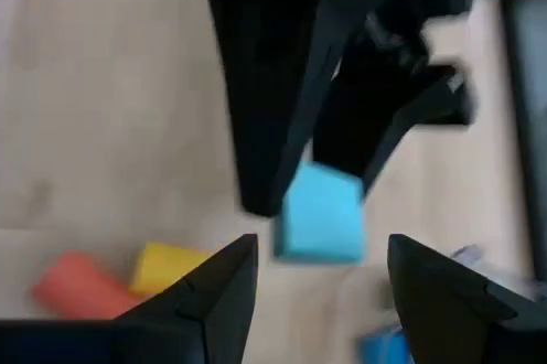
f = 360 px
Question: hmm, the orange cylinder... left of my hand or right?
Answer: left

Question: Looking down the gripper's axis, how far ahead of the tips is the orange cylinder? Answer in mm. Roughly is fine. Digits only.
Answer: 53

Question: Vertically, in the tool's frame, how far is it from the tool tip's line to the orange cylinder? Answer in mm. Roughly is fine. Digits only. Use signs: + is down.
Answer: +58

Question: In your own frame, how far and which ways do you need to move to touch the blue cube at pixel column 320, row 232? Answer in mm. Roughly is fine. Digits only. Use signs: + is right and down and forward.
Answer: [-1, -5, +0]

